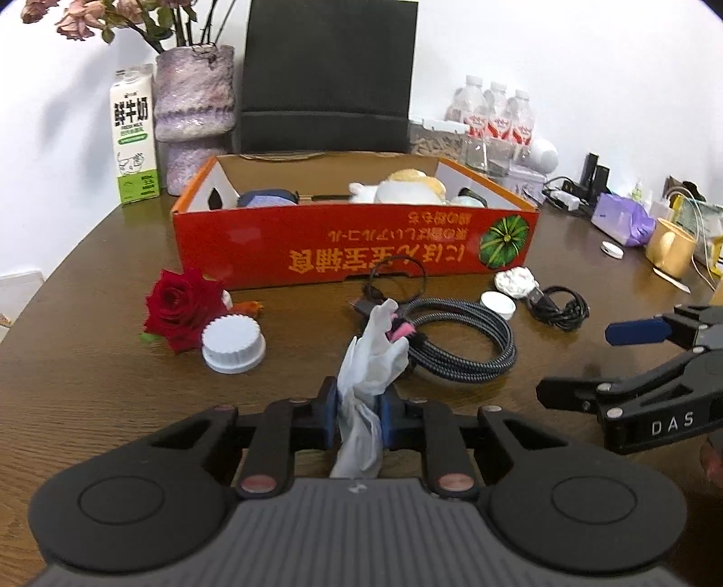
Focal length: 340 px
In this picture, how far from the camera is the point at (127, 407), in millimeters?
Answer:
Looks like 159 millimeters.
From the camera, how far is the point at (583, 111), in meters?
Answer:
It's about 0.597 meters away.
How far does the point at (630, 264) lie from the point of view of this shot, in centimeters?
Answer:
Around 40.0 centimeters.
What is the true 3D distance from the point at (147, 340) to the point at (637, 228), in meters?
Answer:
My estimate is 0.748 meters.
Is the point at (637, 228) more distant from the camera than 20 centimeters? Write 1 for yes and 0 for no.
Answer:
1
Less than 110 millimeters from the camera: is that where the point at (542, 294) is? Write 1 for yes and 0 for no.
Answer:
0
